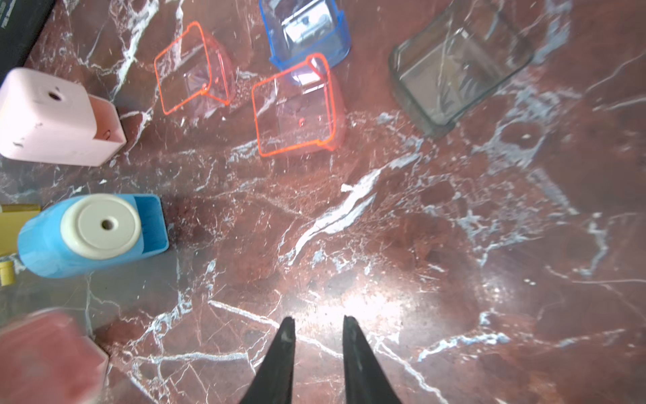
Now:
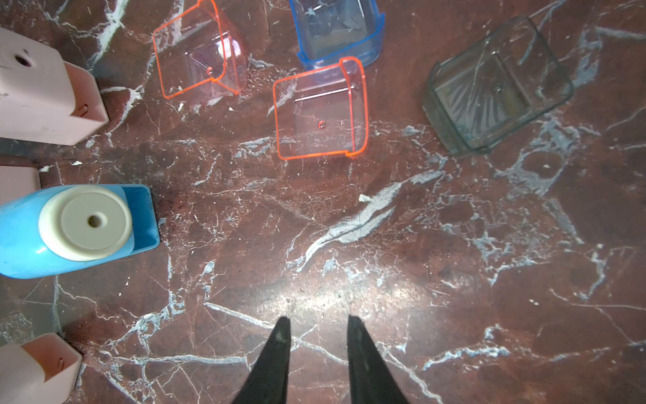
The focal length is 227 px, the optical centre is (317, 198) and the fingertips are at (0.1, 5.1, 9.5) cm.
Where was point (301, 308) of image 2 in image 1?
[294, 301]
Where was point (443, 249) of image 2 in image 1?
[428, 232]
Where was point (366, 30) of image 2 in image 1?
[333, 29]
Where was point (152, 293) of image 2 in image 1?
[164, 294]
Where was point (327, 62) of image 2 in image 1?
[296, 62]
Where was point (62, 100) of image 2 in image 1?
[86, 126]
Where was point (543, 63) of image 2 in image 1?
[509, 34]
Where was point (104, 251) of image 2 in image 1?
[116, 251]
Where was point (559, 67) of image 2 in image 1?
[527, 35]
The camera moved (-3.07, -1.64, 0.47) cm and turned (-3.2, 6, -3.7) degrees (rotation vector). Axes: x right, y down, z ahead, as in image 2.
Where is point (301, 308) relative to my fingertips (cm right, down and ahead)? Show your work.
In image 1: (294, 301)
Lens distortion: small
Corrected for the turn = (294, 301) rotated by (3.2, -6, 3.7) degrees = (264, 285)
Disparity in x = 264 - 301 = -37 px
Pixels from centre = 264 - 317 = -53 px
Depth = (focal length * move right - pixels from centre * move ahead) / disparity = (227 * (-3.07) - (-53) * 0.47) / (-37) = (-696.89 - (-24.91)) / (-37) = -671.98 / (-37) = 18.2 cm
Right of the camera: about -1.3 cm
Down from the camera: about 8.2 cm
From the fingertips = (right, down, depth) - fingertips = (-1.3, 8.2, 18.2) - (0.1, 5.1, 9.5) = (-1.4, 3.1, 8.7) cm
Would closing now pinch that exact spot? no
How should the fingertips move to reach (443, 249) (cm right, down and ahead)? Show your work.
In image 1: (428, 232)
Lens distortion: small
Corrected for the turn = (428, 232) rotated by (3.2, -6, 3.7) degrees = (397, 224)
Disparity in x = 397 - 443 = -46 px
Pixels from centre = 397 - 317 = 80 px
Depth = (focal length * move right - pixels from centre * move ahead) / disparity = (227 * (-3.07) - 80 * 0.47) / (-46) = (-696.89 - 37.6) / (-46) = -734.49 / (-46) = 16.0 cm
Right of the camera: about 8.9 cm
Down from the camera: about 3.3 cm
From the fingertips = (right, down, depth) - fingertips = (8.9, 3.3, 16.0) - (0.1, 5.1, 9.5) = (8.8, -1.8, 6.5) cm
Would closing now pinch that exact spot? no
